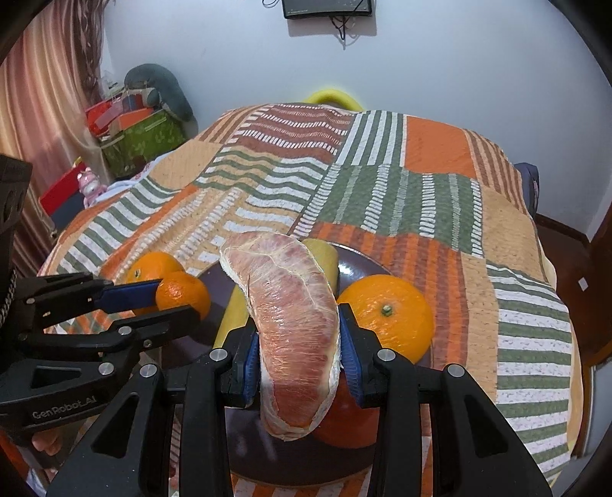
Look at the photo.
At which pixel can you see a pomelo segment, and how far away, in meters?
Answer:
<294, 325>, 0.094 m
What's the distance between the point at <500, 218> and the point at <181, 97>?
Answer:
The direct distance between the point at <500, 218> and the point at <181, 97> works out to 1.570 m.
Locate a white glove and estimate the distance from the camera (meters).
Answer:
This image doesn't seem to have a white glove in it.
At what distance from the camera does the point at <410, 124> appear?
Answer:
The depth of the point at <410, 124> is 0.350 m.
